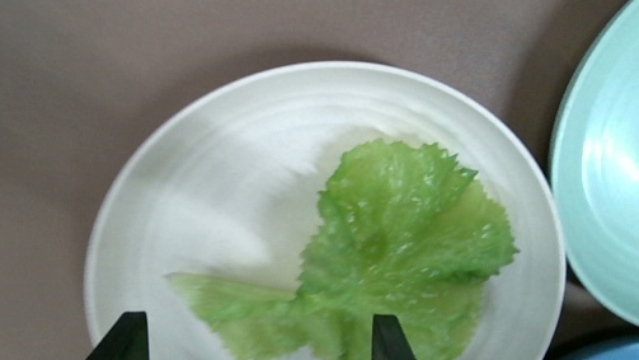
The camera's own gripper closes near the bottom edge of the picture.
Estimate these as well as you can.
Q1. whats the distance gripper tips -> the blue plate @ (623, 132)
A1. 20.2 centimeters.

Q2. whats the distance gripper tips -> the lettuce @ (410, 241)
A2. 10.6 centimeters.

